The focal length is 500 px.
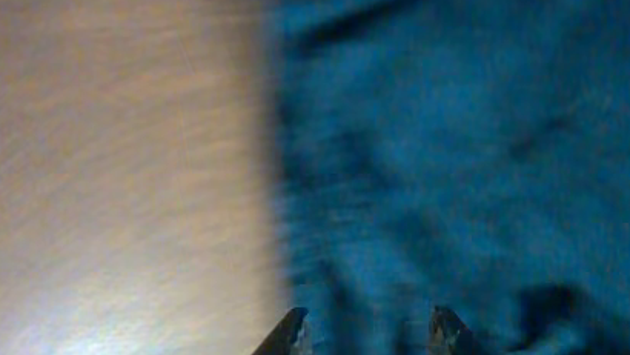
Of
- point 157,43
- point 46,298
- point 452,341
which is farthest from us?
point 46,298

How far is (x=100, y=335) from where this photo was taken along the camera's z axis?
0.221 m

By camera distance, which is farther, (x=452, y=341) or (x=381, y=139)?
(x=381, y=139)

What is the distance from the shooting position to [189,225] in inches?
8.34

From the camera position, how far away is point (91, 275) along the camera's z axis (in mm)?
216

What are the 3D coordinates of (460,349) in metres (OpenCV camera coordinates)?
(0.022, 0.026, 0.073)

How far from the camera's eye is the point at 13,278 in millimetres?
216

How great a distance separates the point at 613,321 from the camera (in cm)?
22.1

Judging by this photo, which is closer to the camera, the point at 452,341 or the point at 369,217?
the point at 452,341

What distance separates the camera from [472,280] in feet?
0.715

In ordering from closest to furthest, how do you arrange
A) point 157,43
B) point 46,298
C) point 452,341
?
point 452,341
point 157,43
point 46,298

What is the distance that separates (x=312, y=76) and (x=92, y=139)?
3.50 inches

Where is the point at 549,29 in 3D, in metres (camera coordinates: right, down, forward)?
(0.099, -0.062, 0.198)

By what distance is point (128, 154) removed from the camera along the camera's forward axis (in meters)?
0.206

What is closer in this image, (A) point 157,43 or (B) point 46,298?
(A) point 157,43

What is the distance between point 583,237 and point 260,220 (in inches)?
5.64

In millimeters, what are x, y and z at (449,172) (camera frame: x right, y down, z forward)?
(58, -2, 208)

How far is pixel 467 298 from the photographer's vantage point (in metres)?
0.220

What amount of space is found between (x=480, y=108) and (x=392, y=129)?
1.53 inches

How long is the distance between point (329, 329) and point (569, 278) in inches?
4.36

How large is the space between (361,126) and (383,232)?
4.6cm

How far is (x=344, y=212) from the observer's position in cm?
21.2

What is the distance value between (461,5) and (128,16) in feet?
0.427
